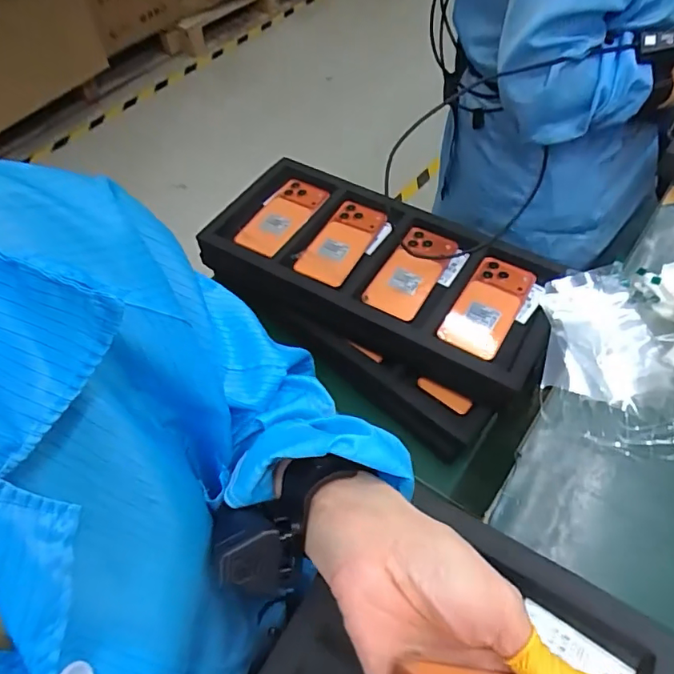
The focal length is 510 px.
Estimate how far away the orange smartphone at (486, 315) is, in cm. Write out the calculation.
Opposite edges: (510, 264), (461, 349)
Physical size across the line of sight ≈ 13.1 cm
Size in pixels = √((510 - 461)² + (349 - 264)²) = 98 px
Distance = focal length × physical size / size in pixels = 510 × 13.1 / 98 = 68.2 cm
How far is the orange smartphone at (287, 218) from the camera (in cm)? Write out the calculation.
Opposite edges: (310, 184), (249, 249)
Physical size across the line of sight ≈ 13.6 cm
Size in pixels = √((310 - 249)² + (249 - 184)²) = 89 px
Distance = focal length × physical size / size in pixels = 510 × 13.6 / 89 = 77.9 cm
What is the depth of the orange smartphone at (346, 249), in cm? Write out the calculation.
Opposite edges: (367, 206), (314, 279)
Physical size across the line of sight ≈ 13.3 cm
Size in pixels = √((367 - 314)² + (279 - 206)²) = 90 px
Distance = focal length × physical size / size in pixels = 510 × 13.3 / 90 = 75.4 cm
